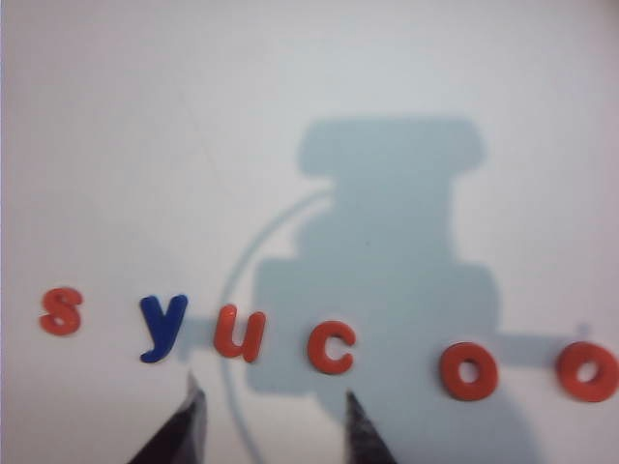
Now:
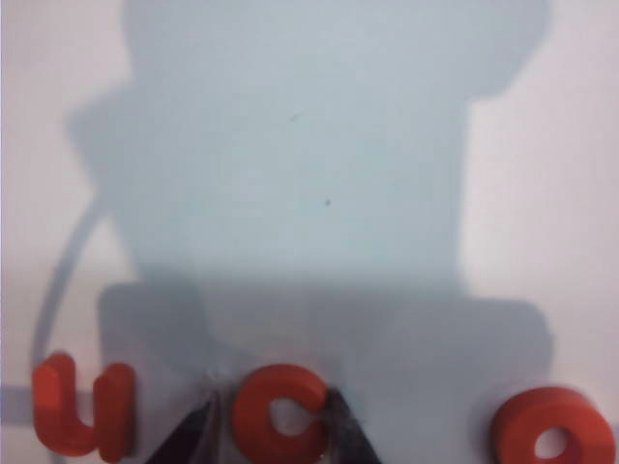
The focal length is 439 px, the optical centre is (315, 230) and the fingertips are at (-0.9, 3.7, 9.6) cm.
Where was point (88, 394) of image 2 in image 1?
[241, 327]
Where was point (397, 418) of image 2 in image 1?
[389, 355]
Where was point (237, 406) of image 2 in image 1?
[312, 338]
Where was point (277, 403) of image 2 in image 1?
[330, 340]
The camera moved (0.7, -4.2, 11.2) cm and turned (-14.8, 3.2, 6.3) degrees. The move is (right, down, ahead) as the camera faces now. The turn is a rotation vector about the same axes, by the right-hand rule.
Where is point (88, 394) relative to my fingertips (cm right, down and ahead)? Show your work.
In image 1: (241, 327)
Lens distortion: small
Corrected for the turn = (241, 327) rotated by (14.8, -3.2, -6.3) degrees = (222, 221)
Shift in y = 221 − 394 = -173 px
Pixels from centre = 221 − 230 = -9 px
Depth = (focal length × move down − pixels from centre × move ahead) ÷ shift = (439 × (-4.2) − (-9) × 11.2) ÷ (-173) = (-1843.8 − (-100.8)) ÷ (-173) = -1743 ÷ (-173) = 10.1 cm
Right of the camera = (x − centre x) × depth ÷ focal length = (88 − 315) × 10.1 ÷ 439 = -5.2 cm
Down from the camera = (y − centre y) × depth ÷ focal length = (394 − 230) × 10.1 ÷ 439 = 3.8 cm
Offset = (right, down, depth) − fingertips = (-5.2, 3.8, 10.1) − (-0.9, 3.7, 9.6) = (-4.3, 0.1, 0.5) cm
If I closed now, would that point be between the fingertips? maybe
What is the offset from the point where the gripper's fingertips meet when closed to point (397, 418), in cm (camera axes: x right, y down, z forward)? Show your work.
In image 1: (389, 355)
Lens distortion: small
Corrected for the turn = (389, 355) rotated by (14.8, -3.2, -6.3) degrees = (368, 231)
Shift in y = 231 − 418 = -187 px
Pixels from centre = 231 − 230 = 1 px
Depth = (focal length × move down − pixels from centre × move ahead) ÷ shift = (439 × (-4.2) − 1 × 11.2) ÷ (-187) = (-1843.8 − 11.2) ÷ (-187) = -1855 ÷ (-187) = 9.9 cm
Right of the camera = (x − centre x) × depth ÷ focal length = (397 − 315) × 9.9 ÷ 439 = 1.8 cm
Down from the camera = (y − centre y) × depth ÷ focal length = (418 − 230) × 9.9 ÷ 439 = 4.2 cm
Offset = (right, down, depth) − fingertips = (1.8, 4.2, 9.9) − (-0.9, 3.7, 9.6) = (2.7, 0.5, 0.3) cm
If I closed now, would that point be between the fingertips? maybe
